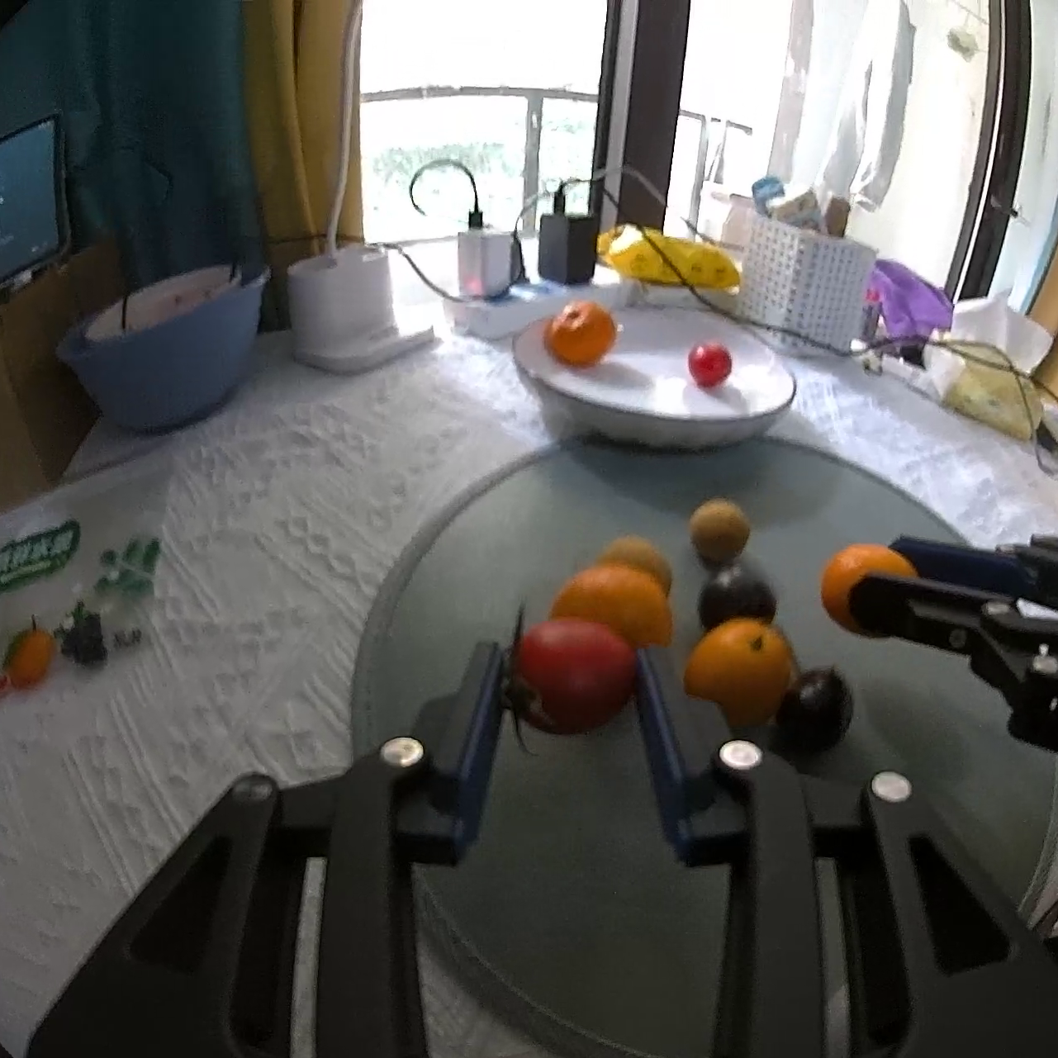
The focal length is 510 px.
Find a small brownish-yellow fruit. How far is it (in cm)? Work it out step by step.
Position in the image: (636, 553)
Edges: (609, 544), (671, 573)
Size in pixels = √((671 − 609)² + (573 − 544)²) = 68 px
Real size ≈ 2.5 cm
Distance from the camera = focal length × real size ÷ size in pixels = 510 × 2.5 ÷ 68 = 18.8 cm
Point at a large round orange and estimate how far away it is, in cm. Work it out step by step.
Position in the image: (622, 598)
Edges: (566, 583), (672, 620)
Size in pixels = √((672 − 566)² + (620 − 583)²) = 112 px
Real size ≈ 3.4 cm
Distance from the camera = focal length × real size ÷ size in pixels = 510 × 3.4 ÷ 112 = 15.5 cm
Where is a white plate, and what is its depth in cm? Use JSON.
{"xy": [641, 396], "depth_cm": 30.3}
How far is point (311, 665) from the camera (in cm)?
16.0
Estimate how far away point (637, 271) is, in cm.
44.0
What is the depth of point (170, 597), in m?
0.169
